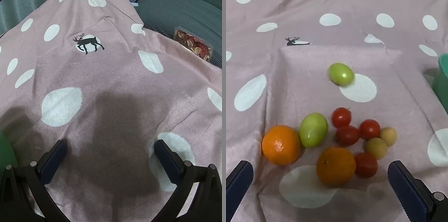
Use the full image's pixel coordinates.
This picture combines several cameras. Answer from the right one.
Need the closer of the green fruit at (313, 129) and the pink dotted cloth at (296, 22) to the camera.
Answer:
the green fruit
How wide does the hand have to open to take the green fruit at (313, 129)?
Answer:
3.8 centimetres
